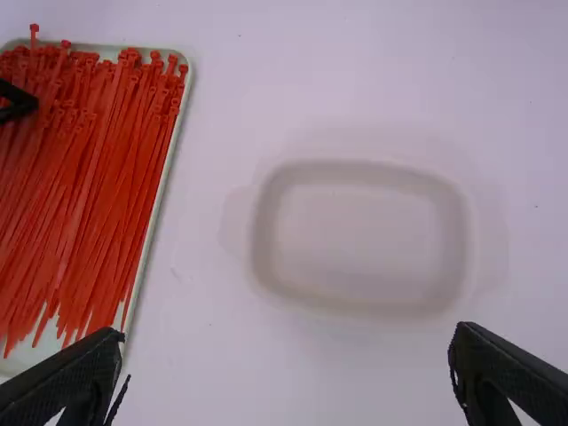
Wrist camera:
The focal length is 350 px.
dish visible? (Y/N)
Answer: Y
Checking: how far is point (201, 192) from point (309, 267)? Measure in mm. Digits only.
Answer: 137
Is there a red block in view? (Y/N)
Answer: N
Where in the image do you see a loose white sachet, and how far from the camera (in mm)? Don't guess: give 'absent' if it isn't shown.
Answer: absent
